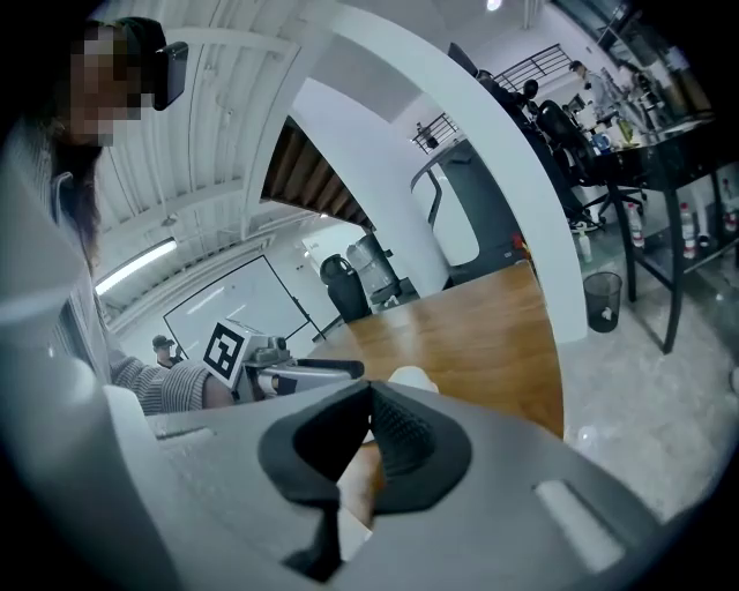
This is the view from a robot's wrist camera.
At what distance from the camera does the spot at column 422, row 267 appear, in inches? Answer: 55.9
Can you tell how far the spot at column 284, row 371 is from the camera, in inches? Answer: 6.1
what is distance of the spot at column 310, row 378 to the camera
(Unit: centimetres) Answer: 14.9
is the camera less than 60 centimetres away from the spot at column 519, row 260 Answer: No.
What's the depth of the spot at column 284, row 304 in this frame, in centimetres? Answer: 130.0
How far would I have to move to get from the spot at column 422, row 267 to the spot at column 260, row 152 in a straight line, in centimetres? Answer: 208.7
